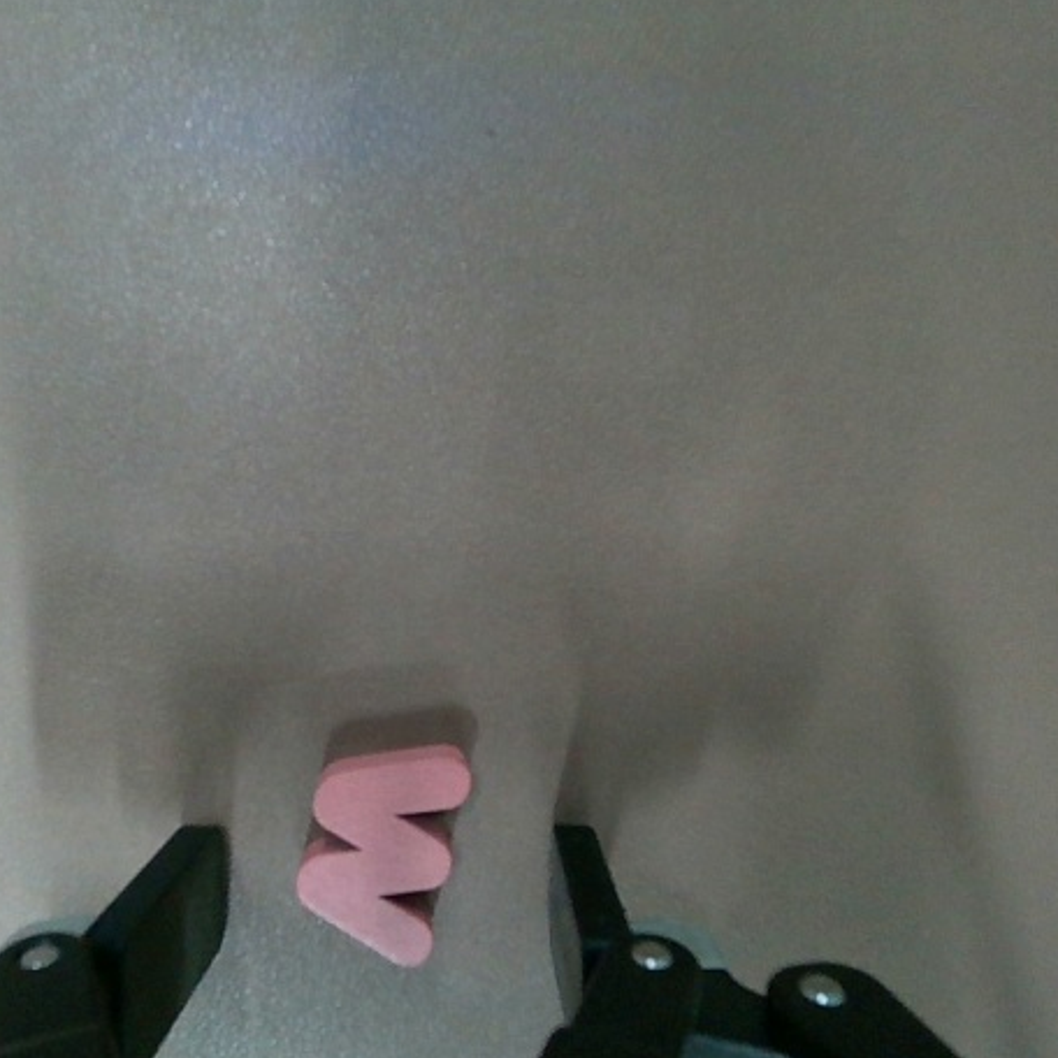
**Question:** For a 4.3 centimeters opening, is the pink letter @ x=386, y=852 narrow enough? (Y/N)
**Answer:** Y.

